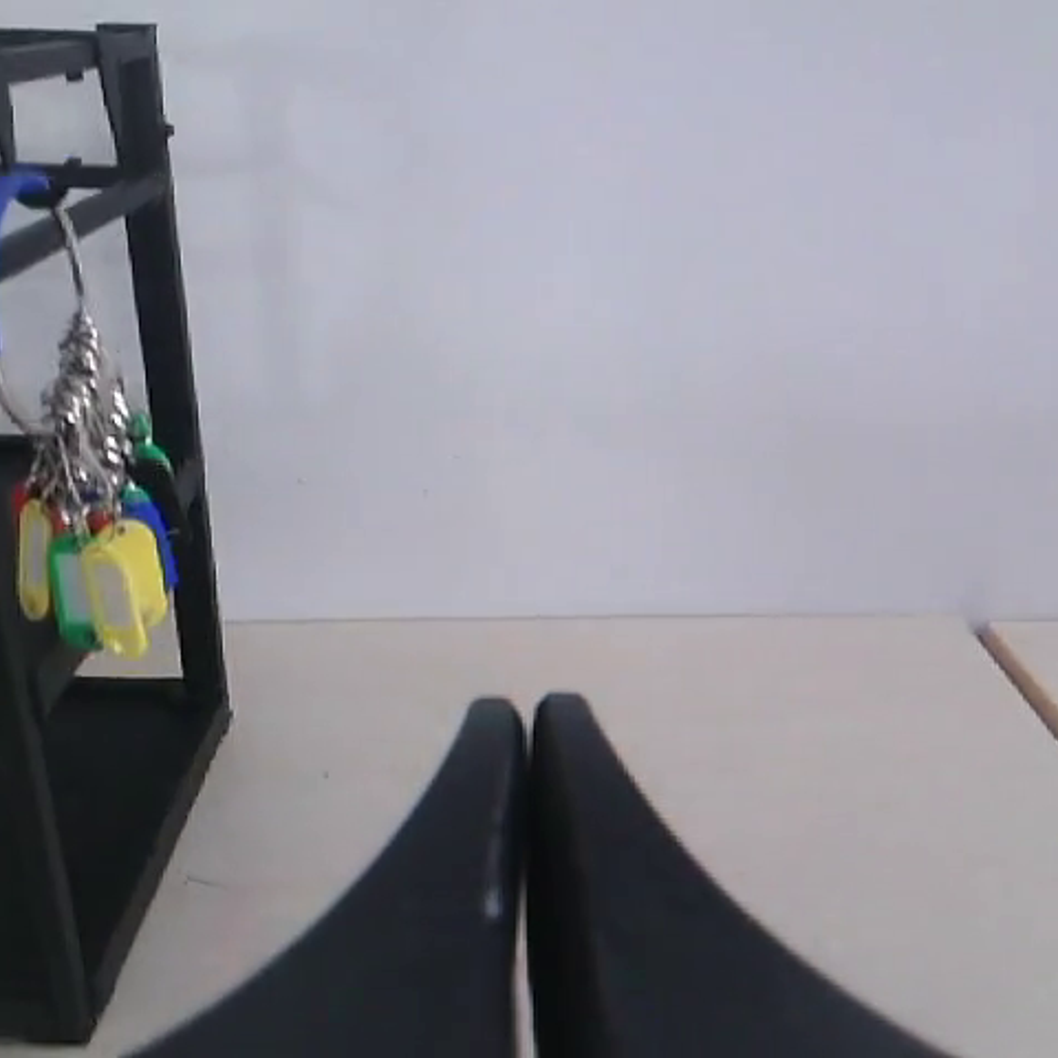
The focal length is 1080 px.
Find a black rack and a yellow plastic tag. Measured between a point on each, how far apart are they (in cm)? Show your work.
Black rack: at (18, 792), depth ~ 39.7 cm
Yellow plastic tag: at (34, 523), depth ~ 40.0 cm
Gap in the image plane ~ 9.7 cm
Depth gap = 40.0 - 39.7 = 0.3 cm
Total distance = sqrt(gap in the image plane**2 + depth gap**2) = sqrt(9.7**2 + 0.3**2) = 9.7 cm
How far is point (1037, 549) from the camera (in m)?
0.754
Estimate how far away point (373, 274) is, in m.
0.655
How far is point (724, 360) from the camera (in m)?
0.686
